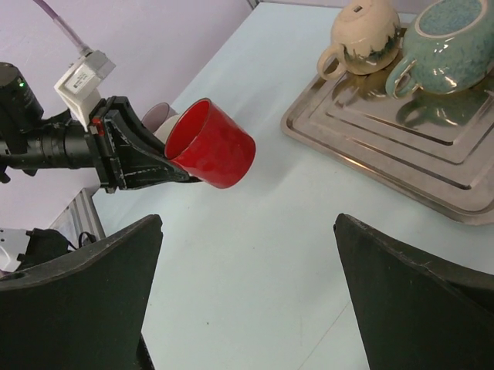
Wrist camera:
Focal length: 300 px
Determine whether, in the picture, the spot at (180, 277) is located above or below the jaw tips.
below

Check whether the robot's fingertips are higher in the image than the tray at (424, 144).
no

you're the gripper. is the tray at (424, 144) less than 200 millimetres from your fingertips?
no

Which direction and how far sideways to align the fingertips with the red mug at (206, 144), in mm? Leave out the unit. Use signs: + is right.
-48

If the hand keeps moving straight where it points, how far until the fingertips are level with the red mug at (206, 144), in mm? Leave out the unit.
168

